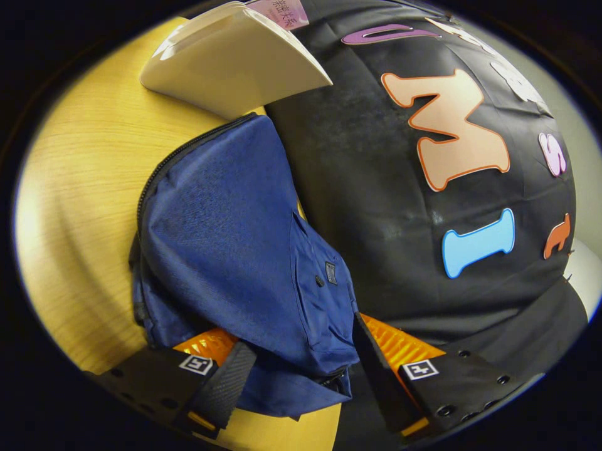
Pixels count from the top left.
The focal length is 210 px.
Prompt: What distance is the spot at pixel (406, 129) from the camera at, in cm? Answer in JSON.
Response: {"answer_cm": 41.0}

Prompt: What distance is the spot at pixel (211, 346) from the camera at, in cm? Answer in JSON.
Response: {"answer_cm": 8.4}

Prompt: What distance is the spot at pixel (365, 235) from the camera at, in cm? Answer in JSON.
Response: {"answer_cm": 51.7}

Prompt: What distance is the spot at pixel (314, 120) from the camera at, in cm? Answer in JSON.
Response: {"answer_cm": 48.7}

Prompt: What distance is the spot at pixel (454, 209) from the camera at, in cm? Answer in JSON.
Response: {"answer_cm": 42.5}

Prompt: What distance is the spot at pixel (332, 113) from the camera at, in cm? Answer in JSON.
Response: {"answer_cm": 46.4}

